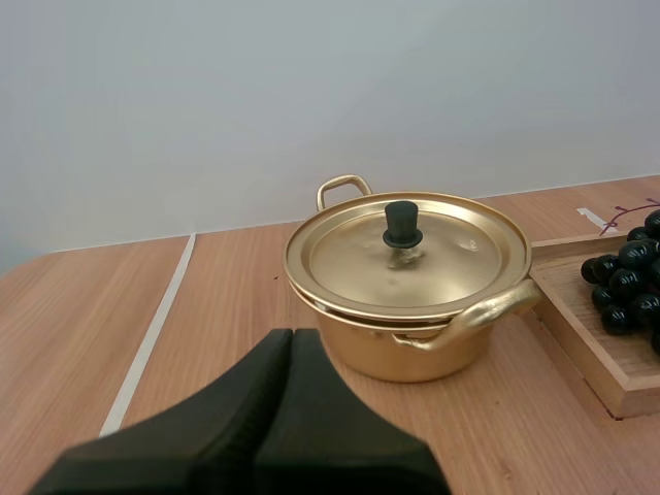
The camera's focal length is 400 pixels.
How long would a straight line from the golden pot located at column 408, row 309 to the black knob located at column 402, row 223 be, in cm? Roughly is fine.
7 cm
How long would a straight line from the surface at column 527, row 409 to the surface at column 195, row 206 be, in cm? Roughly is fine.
40 cm
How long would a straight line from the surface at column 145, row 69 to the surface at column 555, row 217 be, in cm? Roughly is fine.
45 cm
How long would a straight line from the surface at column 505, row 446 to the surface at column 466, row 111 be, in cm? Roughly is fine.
34 cm
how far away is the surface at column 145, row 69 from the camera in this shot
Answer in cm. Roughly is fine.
39 cm
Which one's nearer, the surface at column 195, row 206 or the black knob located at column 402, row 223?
the black knob located at column 402, row 223
